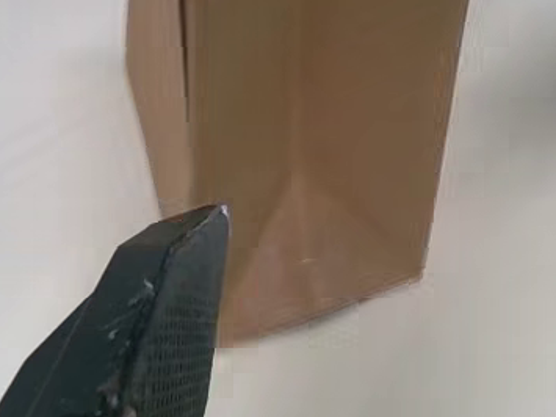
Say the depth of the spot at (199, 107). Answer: About 0.181 meters.
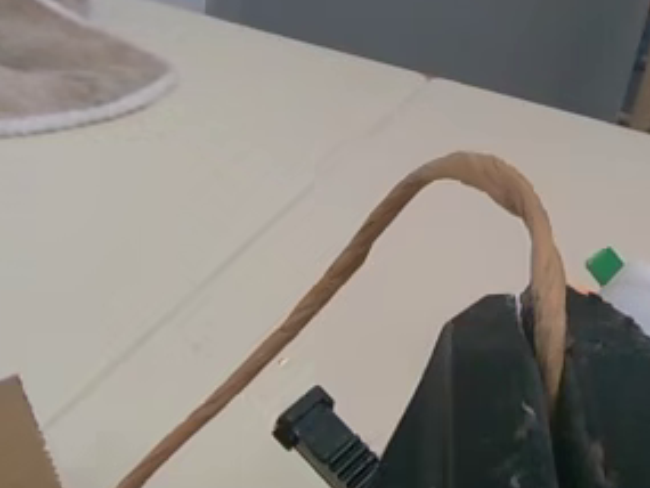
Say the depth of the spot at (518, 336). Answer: About 0.076 meters.
